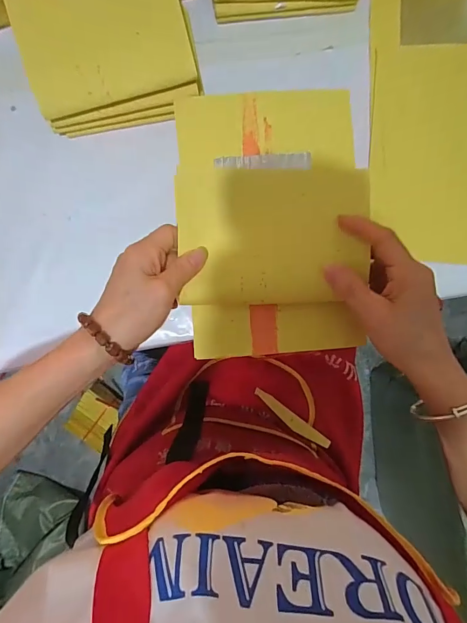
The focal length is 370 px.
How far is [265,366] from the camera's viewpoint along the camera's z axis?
508 mm

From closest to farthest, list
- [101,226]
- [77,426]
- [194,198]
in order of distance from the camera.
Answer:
[194,198], [101,226], [77,426]

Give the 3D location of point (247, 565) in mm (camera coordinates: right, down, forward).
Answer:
(7, 126, 181)

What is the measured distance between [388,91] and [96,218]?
0.37 meters

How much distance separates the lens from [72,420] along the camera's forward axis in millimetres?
1153

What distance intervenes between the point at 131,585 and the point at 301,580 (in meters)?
0.08

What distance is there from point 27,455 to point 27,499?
149mm

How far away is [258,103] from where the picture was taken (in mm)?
325

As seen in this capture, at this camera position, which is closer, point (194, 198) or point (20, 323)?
point (194, 198)

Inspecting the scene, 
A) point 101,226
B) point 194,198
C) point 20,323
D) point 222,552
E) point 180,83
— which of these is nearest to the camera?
point 222,552

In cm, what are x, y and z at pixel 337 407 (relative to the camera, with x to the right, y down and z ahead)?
(14.0, 12.9, 49.1)

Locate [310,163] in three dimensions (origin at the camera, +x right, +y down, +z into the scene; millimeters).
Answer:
(68, -131, 325)

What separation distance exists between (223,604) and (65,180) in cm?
42.1

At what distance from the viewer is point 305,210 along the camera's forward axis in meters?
0.30

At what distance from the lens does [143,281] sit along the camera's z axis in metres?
0.26

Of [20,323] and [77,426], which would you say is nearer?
[20,323]

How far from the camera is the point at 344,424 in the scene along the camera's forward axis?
0.50m

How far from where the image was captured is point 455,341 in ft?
4.38

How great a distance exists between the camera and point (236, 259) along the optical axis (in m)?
0.31

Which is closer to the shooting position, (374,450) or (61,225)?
(61,225)

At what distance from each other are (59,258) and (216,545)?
0.35 metres

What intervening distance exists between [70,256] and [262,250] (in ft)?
0.81

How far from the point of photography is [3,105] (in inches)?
15.74
